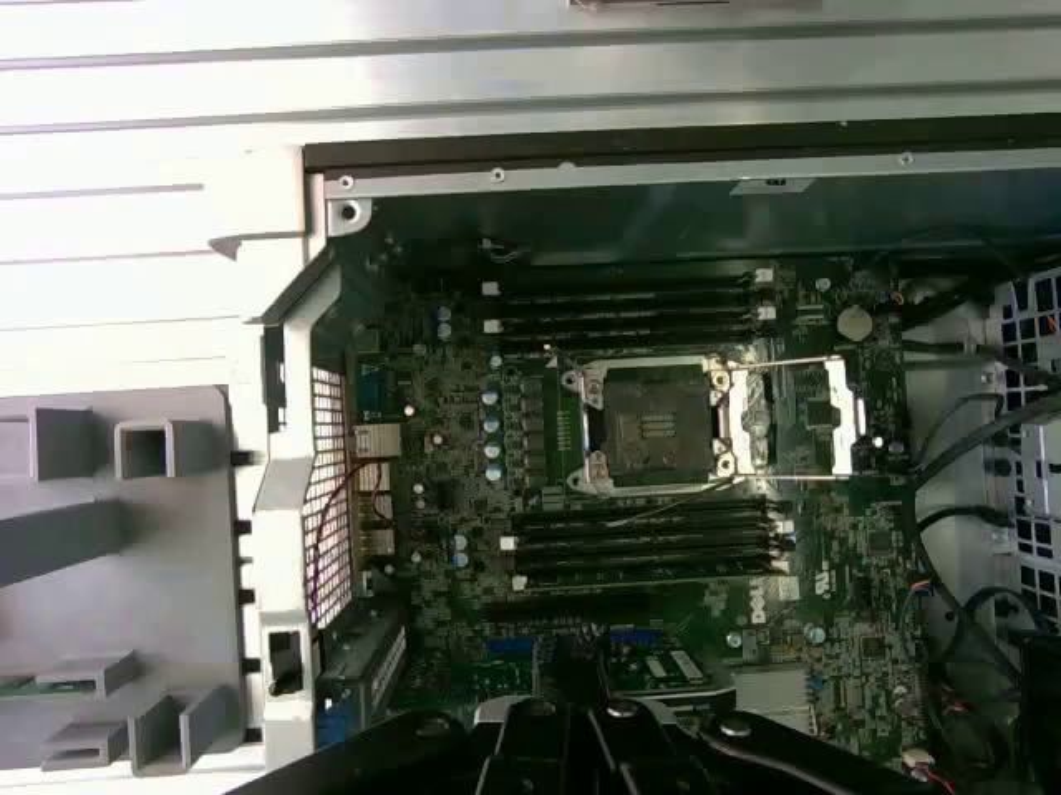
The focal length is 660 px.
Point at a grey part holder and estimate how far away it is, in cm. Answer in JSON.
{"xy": [45, 443], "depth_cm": 33.9}
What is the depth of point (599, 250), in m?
0.351
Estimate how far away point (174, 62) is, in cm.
38.3
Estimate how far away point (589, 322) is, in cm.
36.3
